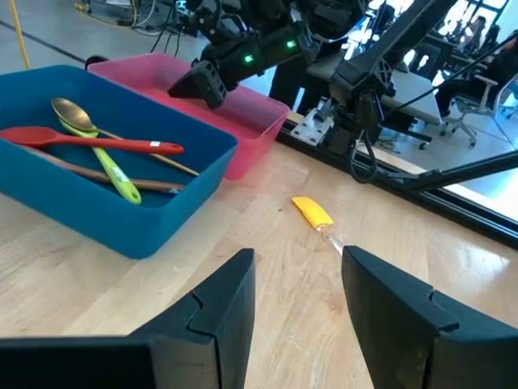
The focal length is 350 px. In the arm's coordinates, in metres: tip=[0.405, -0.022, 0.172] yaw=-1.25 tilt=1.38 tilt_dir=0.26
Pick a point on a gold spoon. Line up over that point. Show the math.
Gold spoon: at (70, 112)
Going straight down, the gripper lands: below the image
Error right in the image ~ -0.215 m
Error up in the image ~ 0.330 m
Image right, in the arm's axes = (cos(yaw), sin(yaw)) = (cos(-1.25), sin(-1.25)) = (0.315, -0.949)
Image up, in the arm's axes = (-sin(yaw), cos(yaw)) = (0.949, 0.315)
Move = error right * image right + error up * image up = -0.215 * (0.315, -0.949) + 0.330 * (0.949, 0.315) = (0.245, 0.308) m
Target = tip + move = (0.405, -0.022) + (0.245, 0.308) = (0.650, 0.286) m
Length of the move = sqrt(0.245**2 + 0.308**2) = 0.394 m
Lined up before the move (within 0.02 m)? 0.394 >= 0.02, so no
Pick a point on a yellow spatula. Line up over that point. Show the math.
Yellow spatula: at (315, 214)
Going straight down, the gripper lands: below the image
Error right in the image ~ 0.108 m
Error up in the image ~ 0.286 m
Image right, in the arm's axes = (cos(yaw), sin(yaw)) = (cos(-1.25), sin(-1.25)) = (0.315, -0.949)
Image up, in the arm's axes = (-sin(yaw), cos(yaw)) = (0.949, 0.315)
Move = error right * image right + error up * image up = 0.108 * (0.315, -0.949) + 0.286 * (0.949, 0.315) = (0.305, -0.012) m
Target = tip + move = (0.405, -0.022) + (0.305, -0.012) = (0.710, -0.034) m
Length of the move = sqrt(0.305**2 + (-0.012)**2) = 0.305 m
Lined up before the move (within 0.02 m)? 0.305 >= 0.02, so no
